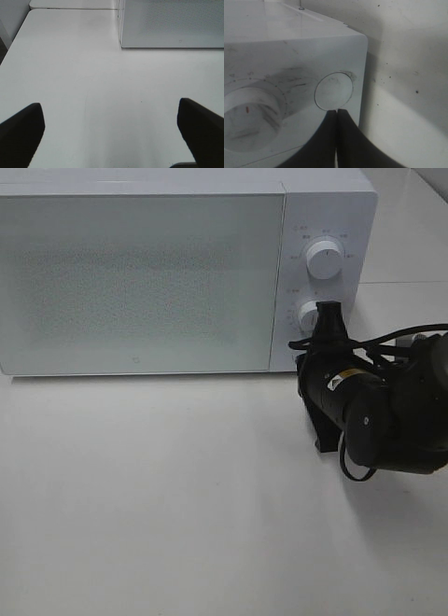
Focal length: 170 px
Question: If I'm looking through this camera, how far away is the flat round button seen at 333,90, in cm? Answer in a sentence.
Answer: I'd estimate 14.1 centimetres.

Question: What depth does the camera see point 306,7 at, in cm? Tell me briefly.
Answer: About 31.8 centimetres.

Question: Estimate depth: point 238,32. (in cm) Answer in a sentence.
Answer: The depth is 11.6 centimetres.

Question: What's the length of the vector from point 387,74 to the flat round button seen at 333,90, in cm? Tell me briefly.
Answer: Roughly 4.8 centimetres.

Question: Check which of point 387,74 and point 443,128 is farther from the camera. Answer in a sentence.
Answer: Point 387,74 is further.

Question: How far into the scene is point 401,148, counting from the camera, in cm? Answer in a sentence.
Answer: It's about 14.5 centimetres away.

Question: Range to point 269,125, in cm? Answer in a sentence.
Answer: That's 11.0 centimetres.

